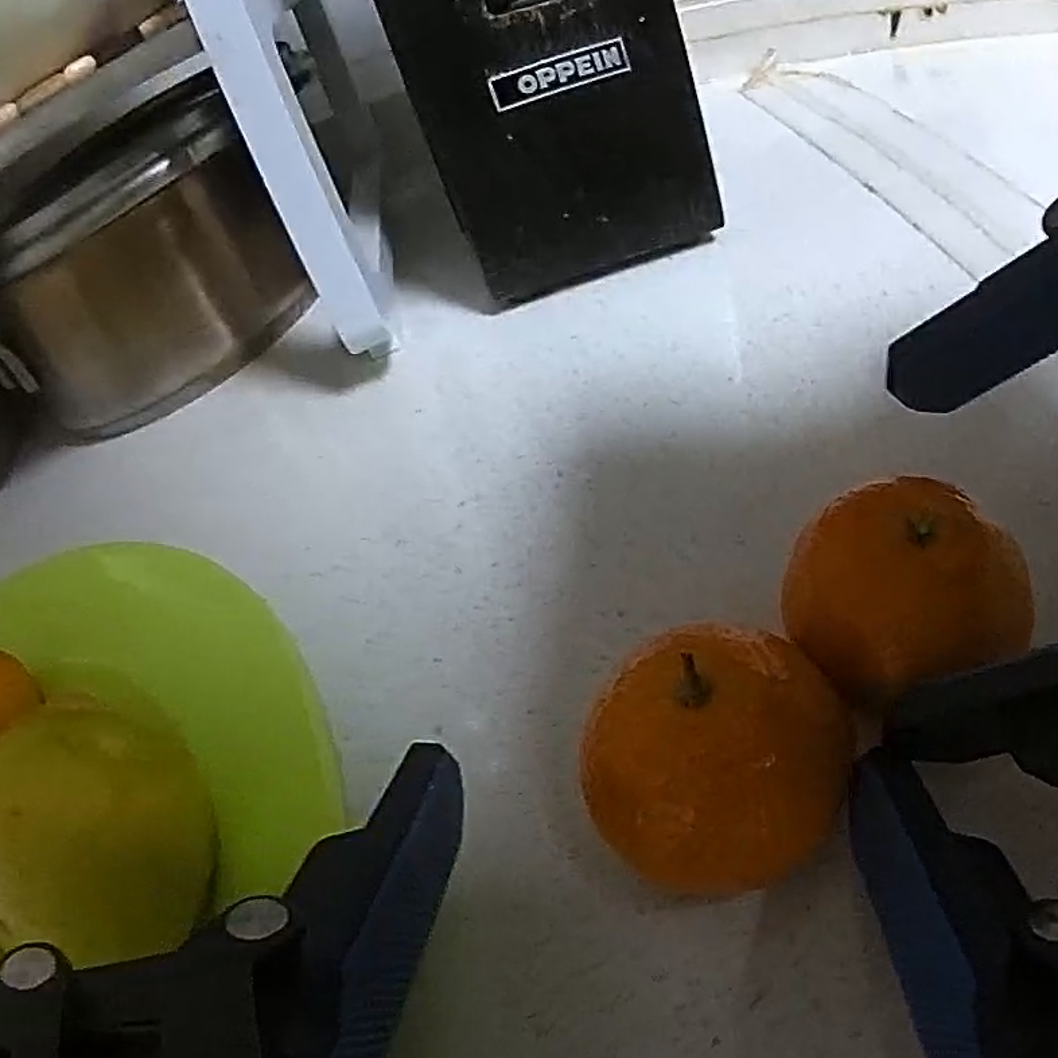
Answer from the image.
Operator: To pick up the round orange fruit @ (718, 750), how wide is it across?
Robot: roughly 38 millimeters
Operator: How far does the dish rack @ (255, 20) lie from the point of view of this shot?
Robot: roughly 154 millimeters
Operator: I want to know how far the green plate is from the camera.
Robot: roughly 169 millimeters
Operator: From where this photo was taken, how far away is the black knife block?
Robot: roughly 216 millimeters
Operator: What is the direct line distance between the green plate @ (164, 622) and the black knife block @ (553, 105)?
Robot: roughly 176 millimeters
